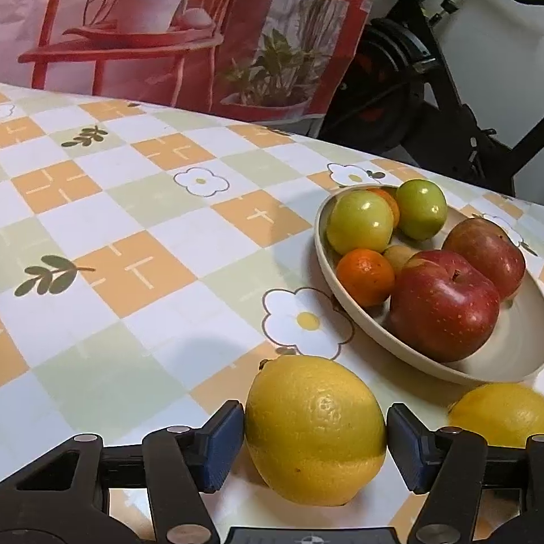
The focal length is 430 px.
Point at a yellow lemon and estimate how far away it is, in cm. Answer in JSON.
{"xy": [316, 428], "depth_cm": 13.5}
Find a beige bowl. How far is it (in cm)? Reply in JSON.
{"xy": [519, 347], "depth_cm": 28.8}
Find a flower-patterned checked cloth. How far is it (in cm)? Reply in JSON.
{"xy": [67, 245], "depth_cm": 22.5}
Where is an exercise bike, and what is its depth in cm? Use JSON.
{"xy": [491, 159], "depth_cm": 112.7}
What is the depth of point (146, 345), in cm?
20.1
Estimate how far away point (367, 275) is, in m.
0.25
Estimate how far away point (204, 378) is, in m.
0.20
